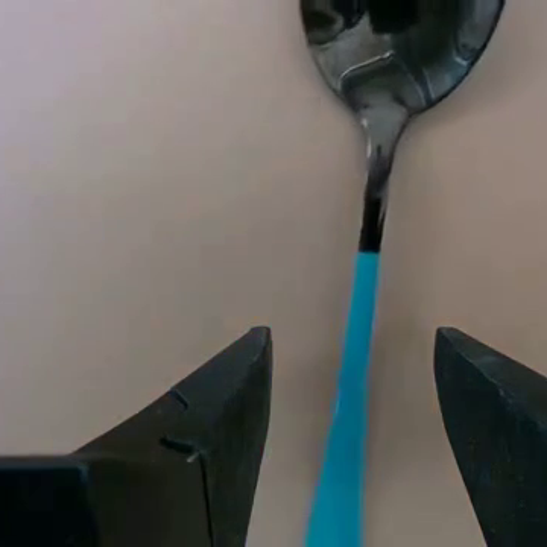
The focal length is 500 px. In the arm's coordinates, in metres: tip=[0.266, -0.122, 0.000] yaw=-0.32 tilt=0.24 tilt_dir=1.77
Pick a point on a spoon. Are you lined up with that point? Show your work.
Spoon: at (365, 228)
Spot straight below the gripper: (367, 337)
Gap right in the image ≈ -0.001 m
Gap up in the image ≈ 0.028 m
Image right, in the arm's axes = (cos(yaw), sin(yaw)) = (cos(-0.32), sin(-0.32)) = (0.949, -0.315)
Image up, in the arm's axes = (-sin(yaw), cos(yaw)) = (0.315, 0.949)
Move = gap right × image right + gap up × image up = -0.001 × (0.949, -0.315) + 0.028 × (0.315, 0.949) = (0.008, 0.027) m
New position = tip + move = (0.266, -0.122) + (0.008, 0.027) = (0.274, -0.095) m
Distance to move = √(0.008² + 0.027²) = 0.028 m
Lined up (within 0.02 m)? 0.028 ≥ 0.02, so no
